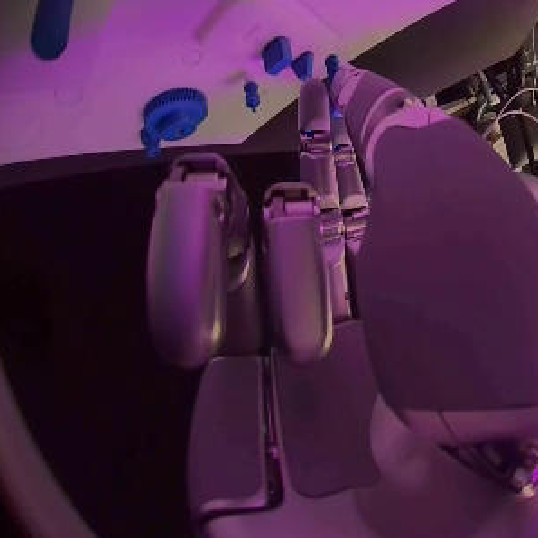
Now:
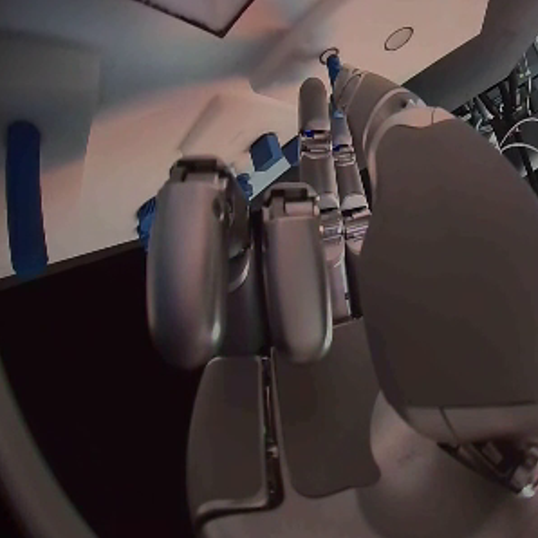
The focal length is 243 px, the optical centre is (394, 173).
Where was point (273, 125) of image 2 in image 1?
[288, 28]
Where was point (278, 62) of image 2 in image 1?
out of view
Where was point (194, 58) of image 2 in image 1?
out of view
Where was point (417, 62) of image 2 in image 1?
out of view
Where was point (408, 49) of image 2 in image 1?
out of view
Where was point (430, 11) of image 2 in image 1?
out of view
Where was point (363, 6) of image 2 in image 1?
out of view
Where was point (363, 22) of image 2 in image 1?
out of view
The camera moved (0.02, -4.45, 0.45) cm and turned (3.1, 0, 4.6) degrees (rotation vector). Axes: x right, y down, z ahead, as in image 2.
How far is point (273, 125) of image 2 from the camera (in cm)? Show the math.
In image 1: (288, 28)
Lens distortion: too large to triangulate
Estimated depth ≈ 16.5 cm
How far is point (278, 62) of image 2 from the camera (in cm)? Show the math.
In image 1: out of view, so can't triangulate
Estimated depth ≈ 11.2 cm
